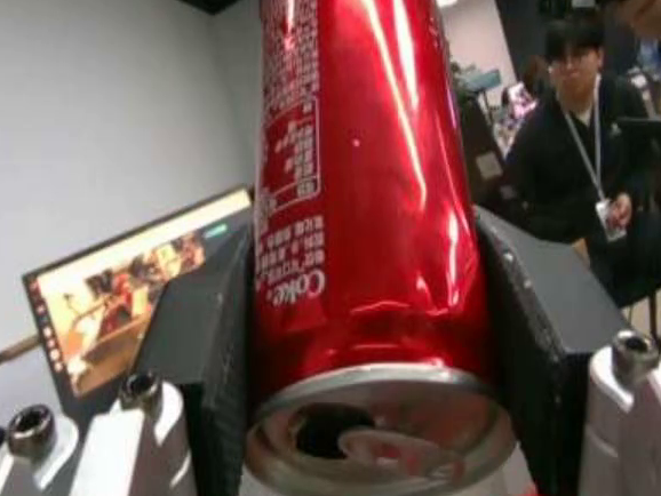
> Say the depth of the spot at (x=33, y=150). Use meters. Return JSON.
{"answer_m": 3.30}
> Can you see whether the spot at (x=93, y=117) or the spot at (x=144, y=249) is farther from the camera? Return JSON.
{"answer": "spot at (x=93, y=117)"}
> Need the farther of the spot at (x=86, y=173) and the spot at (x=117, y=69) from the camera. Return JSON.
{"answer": "spot at (x=117, y=69)"}
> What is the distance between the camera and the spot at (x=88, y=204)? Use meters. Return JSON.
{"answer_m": 3.63}
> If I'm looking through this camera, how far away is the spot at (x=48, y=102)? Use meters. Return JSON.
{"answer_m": 3.53}
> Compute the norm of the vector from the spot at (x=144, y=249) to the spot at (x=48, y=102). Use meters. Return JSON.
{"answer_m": 2.61}
